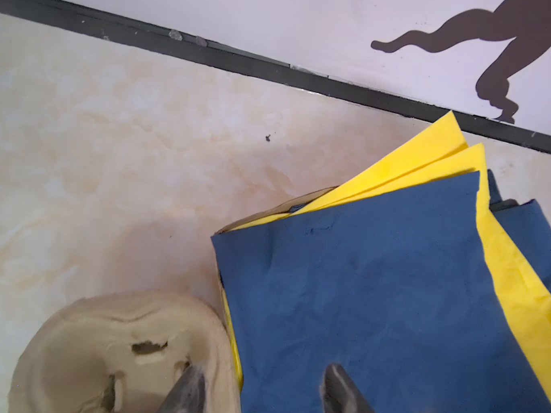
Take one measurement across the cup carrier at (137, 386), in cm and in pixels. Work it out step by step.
True span: about 10.8 cm
Opposite edges: (10, 386), (237, 386)
Span in the image = 237 - 10 = 227 px
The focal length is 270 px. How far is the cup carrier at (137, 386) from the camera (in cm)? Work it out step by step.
Distance from the camera = focal length * true span / span in the image = 270 * 10.8 / 227 = 12.8 cm
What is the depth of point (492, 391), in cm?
17.2
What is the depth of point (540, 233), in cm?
19.1
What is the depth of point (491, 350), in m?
0.181
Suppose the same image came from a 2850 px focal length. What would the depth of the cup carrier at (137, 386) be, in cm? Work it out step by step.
Distance from the camera = focal length * true span / span in the image = 2850 * 10.8 / 227 = 135.6 cm
